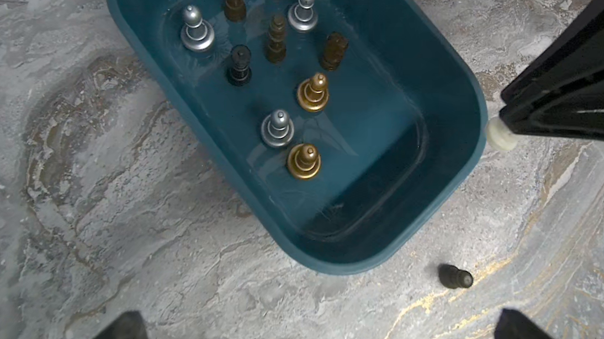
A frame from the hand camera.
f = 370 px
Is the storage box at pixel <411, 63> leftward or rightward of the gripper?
right
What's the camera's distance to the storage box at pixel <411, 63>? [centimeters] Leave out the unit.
28.0
